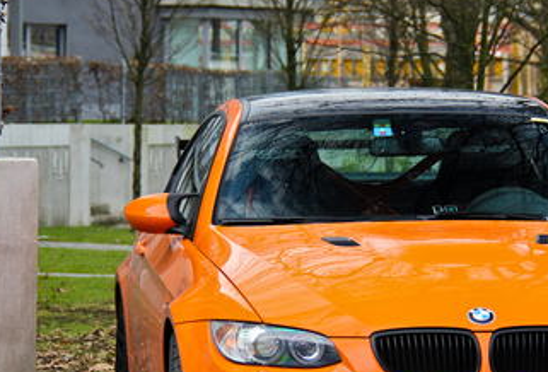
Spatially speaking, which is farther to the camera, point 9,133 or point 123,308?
point 9,133

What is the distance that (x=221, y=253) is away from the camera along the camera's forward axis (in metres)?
10.5

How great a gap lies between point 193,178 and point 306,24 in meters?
41.4

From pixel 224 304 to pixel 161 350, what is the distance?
1.26 metres

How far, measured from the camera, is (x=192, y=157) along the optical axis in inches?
543

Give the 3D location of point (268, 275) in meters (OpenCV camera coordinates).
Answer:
(-0.02, 0.31, 9.86)

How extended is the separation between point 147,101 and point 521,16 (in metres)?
21.9

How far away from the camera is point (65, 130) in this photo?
55831 millimetres

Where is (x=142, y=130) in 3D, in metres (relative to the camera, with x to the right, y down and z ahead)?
(-2.70, -1.14, 59.39)

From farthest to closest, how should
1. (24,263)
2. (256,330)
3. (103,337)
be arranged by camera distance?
(103,337), (24,263), (256,330)

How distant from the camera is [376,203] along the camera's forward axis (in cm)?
1162

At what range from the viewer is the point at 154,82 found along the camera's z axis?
6087 cm

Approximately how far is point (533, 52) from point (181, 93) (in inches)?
1317

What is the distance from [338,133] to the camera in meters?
12.0

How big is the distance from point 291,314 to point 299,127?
2844mm

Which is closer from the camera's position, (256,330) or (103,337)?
(256,330)

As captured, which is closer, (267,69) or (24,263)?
(24,263)

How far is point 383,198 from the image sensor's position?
11.8 meters

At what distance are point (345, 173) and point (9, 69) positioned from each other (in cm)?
4629

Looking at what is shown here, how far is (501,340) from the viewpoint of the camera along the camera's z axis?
9.21m

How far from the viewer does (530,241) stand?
10.6m

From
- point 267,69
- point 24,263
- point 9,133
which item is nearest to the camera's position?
point 24,263

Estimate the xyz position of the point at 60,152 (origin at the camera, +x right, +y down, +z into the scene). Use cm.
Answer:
(-410, -64, 5563)
